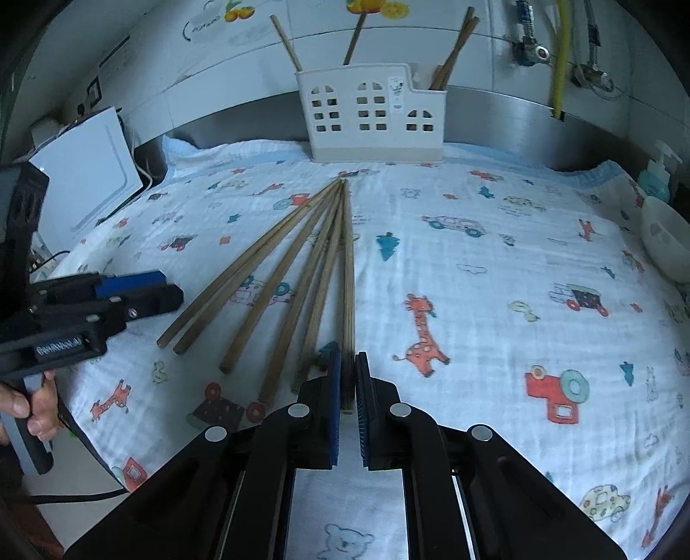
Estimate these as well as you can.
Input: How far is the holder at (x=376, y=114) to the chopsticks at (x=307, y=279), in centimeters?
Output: 24.9 centimeters
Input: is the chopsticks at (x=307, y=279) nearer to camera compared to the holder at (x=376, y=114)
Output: yep
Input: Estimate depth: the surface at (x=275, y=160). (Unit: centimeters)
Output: 38.8 centimeters
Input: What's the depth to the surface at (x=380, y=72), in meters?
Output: 0.232 meters
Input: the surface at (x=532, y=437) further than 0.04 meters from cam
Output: yep
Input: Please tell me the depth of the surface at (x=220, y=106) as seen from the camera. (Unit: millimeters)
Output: 394 millimeters
